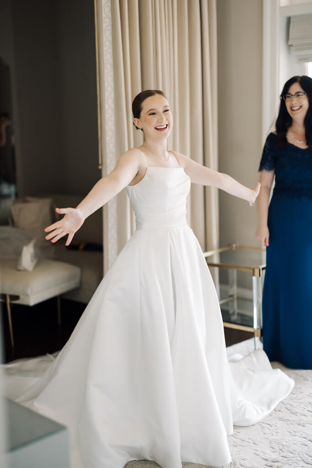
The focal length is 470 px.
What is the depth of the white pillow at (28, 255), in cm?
337.3
